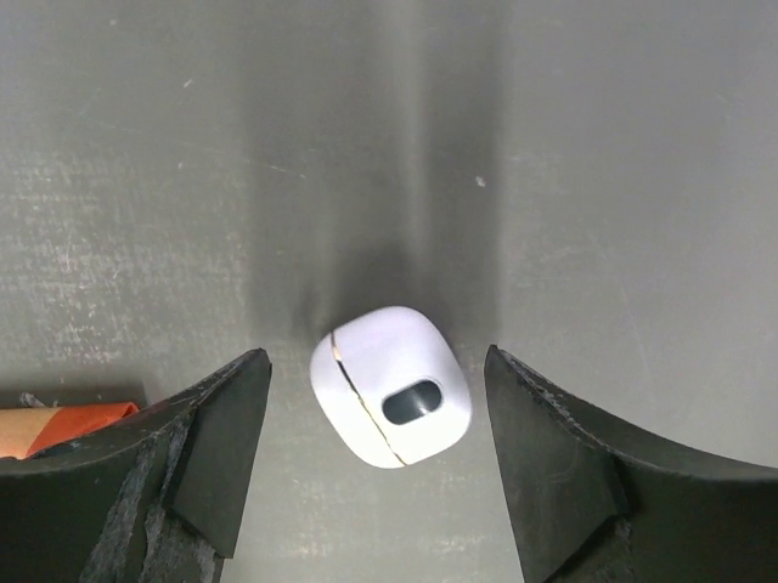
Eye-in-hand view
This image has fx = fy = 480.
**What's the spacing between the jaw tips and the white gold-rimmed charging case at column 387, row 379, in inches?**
roughly 0.3 in

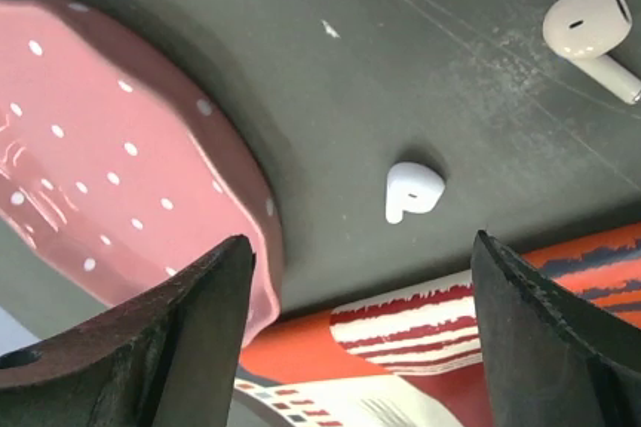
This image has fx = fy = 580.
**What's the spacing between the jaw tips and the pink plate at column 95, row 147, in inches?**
roughly 6.2 in

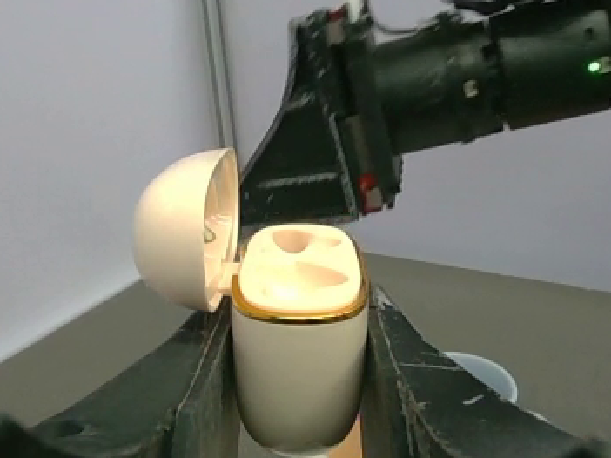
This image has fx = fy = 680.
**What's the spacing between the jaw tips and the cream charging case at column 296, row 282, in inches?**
roughly 1.1 in

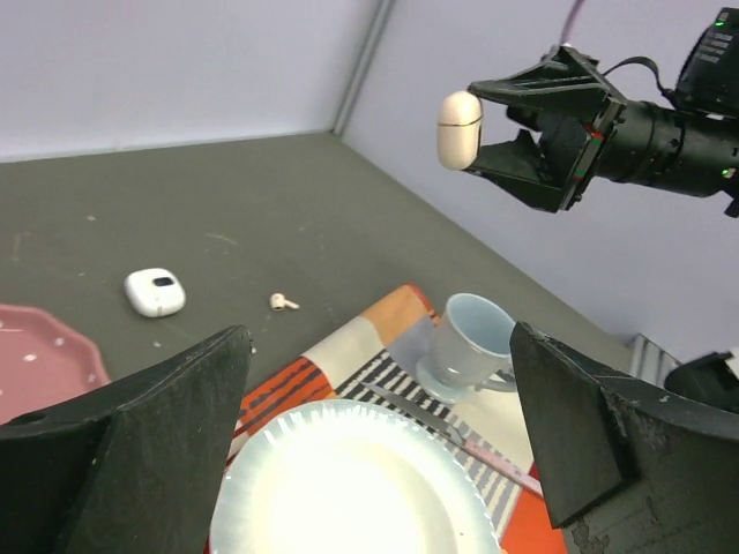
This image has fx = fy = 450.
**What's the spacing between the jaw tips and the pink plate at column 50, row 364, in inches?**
roughly 12.4 in

